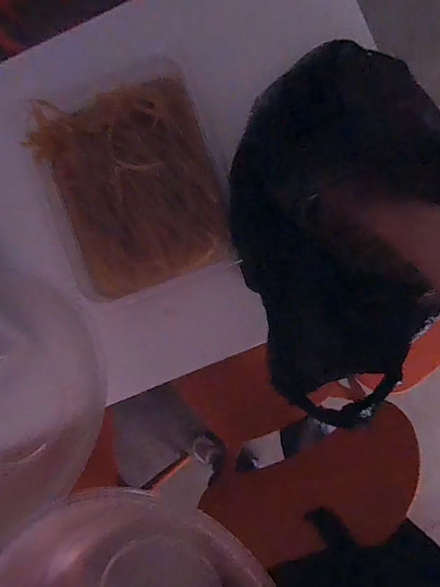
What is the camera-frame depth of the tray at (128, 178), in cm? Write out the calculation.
Edge pixels: (103, 79), (169, 281)
Actual span across the view ≈ 31.0 cm
Apparent span = √((169 - 103)² + (281 - 79)²) = 213 px
Focal length ≈ 400 px
Depth = focal length · actual span / apparent span = 400 · 31.0 / 213 = 58.2 cm
